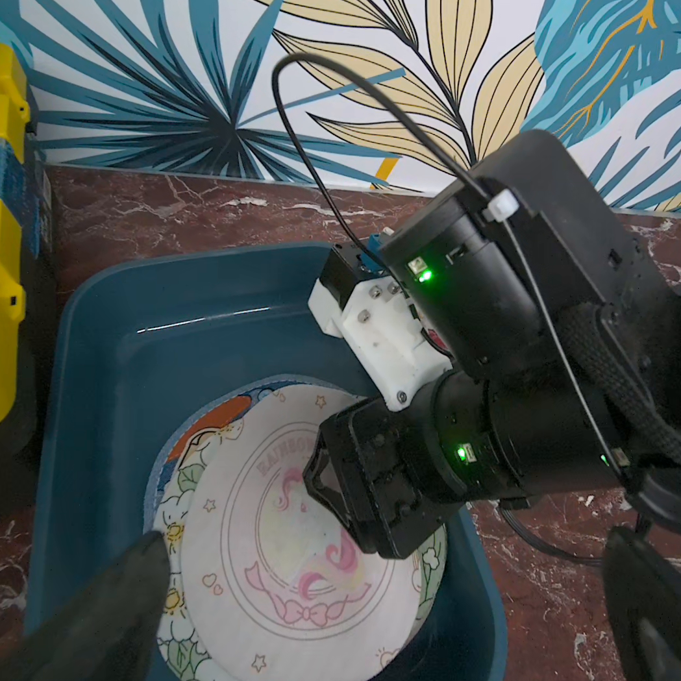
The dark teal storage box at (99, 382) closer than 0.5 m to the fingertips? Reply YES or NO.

YES

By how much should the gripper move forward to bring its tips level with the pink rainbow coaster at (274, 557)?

5.1 in

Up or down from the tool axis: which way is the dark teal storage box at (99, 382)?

down

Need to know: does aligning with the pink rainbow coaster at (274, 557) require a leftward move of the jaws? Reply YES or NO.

YES

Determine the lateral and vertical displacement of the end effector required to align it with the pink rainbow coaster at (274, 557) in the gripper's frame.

left by 3.0 in and down by 7.8 in

